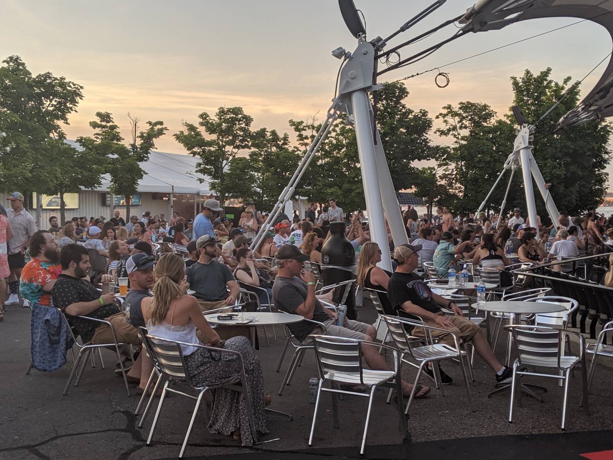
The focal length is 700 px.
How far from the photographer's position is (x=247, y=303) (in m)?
9.60

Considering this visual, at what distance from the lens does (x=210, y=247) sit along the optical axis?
8019 millimetres

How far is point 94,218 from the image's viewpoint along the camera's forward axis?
87.6ft

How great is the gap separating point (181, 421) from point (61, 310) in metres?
1.99

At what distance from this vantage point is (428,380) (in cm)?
684

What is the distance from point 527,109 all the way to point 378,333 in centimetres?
3485

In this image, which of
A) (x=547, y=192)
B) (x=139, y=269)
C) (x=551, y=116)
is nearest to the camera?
(x=139, y=269)

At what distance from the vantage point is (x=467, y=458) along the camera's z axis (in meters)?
4.67

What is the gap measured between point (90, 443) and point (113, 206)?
126 feet

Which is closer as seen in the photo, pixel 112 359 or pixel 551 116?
pixel 112 359

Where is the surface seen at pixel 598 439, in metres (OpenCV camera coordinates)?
(2.09, 1.50, 4.99)

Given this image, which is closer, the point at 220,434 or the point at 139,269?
the point at 220,434

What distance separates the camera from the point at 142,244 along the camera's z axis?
9649mm

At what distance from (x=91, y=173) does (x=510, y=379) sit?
1333 inches

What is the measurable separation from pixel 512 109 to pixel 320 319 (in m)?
27.3

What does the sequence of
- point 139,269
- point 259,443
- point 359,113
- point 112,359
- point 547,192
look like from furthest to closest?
point 547,192 > point 359,113 > point 112,359 > point 139,269 > point 259,443

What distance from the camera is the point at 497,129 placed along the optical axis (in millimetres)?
38828

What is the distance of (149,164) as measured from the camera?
149ft

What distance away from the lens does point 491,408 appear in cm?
589

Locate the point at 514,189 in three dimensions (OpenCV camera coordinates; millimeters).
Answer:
(11250, -2207, 37962)

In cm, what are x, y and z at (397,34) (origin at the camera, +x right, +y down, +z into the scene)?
(125, -268, 967)

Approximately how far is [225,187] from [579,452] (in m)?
34.7
